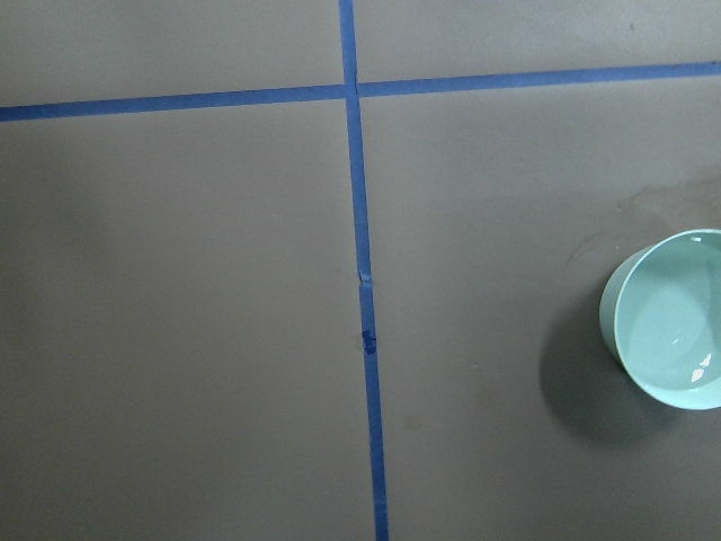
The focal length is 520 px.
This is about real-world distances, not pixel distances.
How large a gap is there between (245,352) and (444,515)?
191 millimetres

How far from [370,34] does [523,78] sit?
113 mm

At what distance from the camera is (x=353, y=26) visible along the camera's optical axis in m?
0.367

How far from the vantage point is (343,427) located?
0.383 m

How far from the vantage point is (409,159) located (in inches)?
14.74

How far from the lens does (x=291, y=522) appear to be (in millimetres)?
385

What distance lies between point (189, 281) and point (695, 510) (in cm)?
41.7

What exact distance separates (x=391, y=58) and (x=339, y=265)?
15.1cm

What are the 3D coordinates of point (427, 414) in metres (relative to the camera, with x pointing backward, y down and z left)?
(-0.385, 0.103, -0.049)

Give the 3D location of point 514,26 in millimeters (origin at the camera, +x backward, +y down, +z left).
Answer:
(-372, -175, -109)

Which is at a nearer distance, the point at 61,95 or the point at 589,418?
the point at 61,95

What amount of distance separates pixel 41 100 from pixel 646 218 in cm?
43.8

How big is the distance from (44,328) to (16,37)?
0.663 ft

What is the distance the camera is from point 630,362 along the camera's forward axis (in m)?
0.378

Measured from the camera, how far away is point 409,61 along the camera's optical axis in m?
0.370

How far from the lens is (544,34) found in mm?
373

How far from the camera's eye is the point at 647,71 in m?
0.377

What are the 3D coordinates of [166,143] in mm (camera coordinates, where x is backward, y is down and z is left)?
(-366, -91, 136)

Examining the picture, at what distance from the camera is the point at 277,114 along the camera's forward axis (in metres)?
0.368
